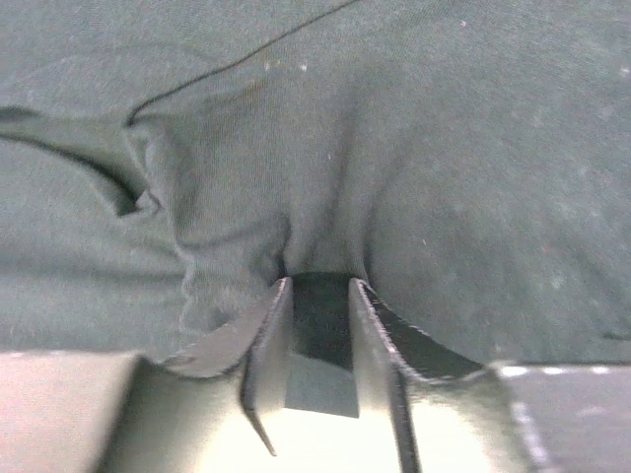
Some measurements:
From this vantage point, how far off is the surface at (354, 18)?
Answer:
About 118 mm from the camera.
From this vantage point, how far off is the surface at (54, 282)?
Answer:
About 177 mm from the camera.
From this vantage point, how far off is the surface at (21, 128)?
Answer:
About 152 mm from the camera.
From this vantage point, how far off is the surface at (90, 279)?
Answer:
About 173 mm from the camera.
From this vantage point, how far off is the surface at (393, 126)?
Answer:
About 129 mm from the camera.
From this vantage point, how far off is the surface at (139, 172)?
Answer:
About 147 mm from the camera.
